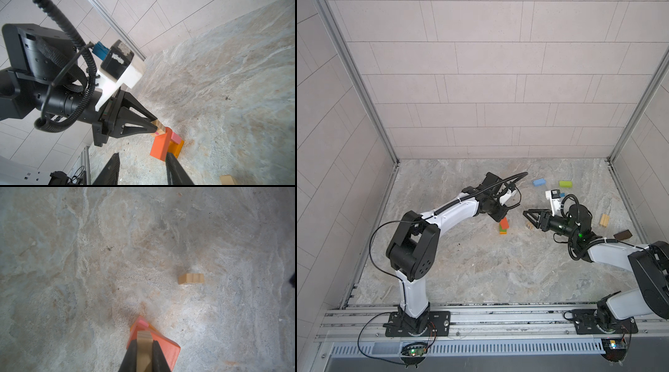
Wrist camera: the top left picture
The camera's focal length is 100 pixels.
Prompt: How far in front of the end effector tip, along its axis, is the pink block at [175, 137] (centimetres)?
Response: 9.8 cm

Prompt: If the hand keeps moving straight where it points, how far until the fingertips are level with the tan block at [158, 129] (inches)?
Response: 3.5 in

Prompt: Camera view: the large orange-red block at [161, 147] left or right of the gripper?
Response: right

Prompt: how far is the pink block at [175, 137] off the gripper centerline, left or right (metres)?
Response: right: 0.072 m

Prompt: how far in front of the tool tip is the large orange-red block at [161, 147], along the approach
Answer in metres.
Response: 0.078 m

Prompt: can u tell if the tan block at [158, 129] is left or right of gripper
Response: right

